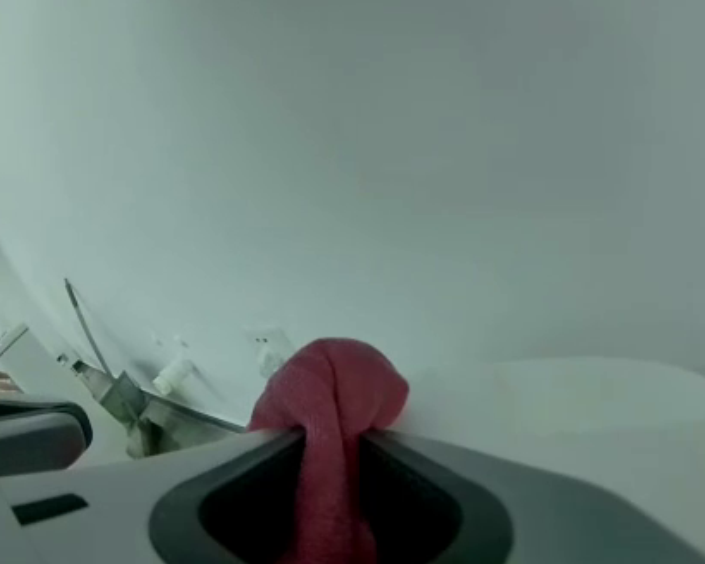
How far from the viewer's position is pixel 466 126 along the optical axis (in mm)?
158

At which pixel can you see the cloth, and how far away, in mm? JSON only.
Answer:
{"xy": [325, 472], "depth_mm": 86}

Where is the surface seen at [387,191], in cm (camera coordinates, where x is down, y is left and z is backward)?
(-7.1, -2.8, -20.1)

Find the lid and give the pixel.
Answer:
[621, 403]

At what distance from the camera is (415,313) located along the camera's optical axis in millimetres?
254

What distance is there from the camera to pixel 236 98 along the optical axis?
190 mm

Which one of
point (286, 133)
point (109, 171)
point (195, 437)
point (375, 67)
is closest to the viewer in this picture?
point (375, 67)

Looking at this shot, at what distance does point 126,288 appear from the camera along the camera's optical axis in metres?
0.458

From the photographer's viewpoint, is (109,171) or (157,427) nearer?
(109,171)

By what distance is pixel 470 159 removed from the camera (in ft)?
0.552

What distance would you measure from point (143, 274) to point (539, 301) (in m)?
0.585

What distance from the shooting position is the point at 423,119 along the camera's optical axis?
16.4 cm

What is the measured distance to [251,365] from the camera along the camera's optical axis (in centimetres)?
43.1

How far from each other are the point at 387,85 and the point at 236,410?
0.753 metres

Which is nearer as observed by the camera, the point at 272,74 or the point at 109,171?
the point at 272,74

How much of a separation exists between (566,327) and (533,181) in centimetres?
14.0

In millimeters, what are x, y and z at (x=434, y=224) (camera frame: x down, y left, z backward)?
(-46, -65, -203)

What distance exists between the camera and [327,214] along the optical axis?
0.744 ft

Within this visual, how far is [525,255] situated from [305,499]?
0.714 ft
